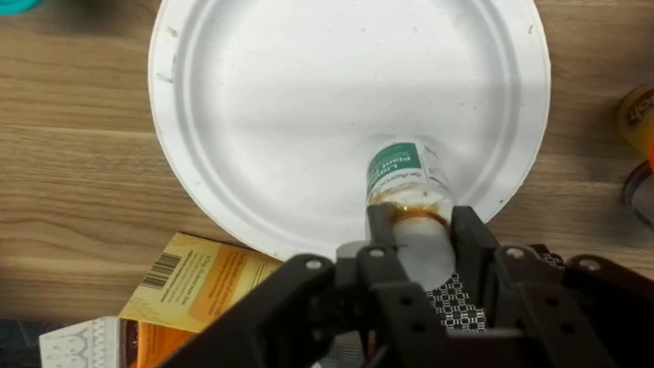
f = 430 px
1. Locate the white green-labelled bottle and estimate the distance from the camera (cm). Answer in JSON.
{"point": [410, 196], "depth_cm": 18}
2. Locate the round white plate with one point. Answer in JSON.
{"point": [341, 55]}
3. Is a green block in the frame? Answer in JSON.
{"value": false}
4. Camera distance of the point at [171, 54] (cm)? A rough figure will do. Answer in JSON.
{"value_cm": 23}
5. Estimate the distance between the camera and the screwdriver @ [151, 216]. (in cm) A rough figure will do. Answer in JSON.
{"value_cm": null}
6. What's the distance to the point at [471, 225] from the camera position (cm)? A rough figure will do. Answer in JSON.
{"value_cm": 15}
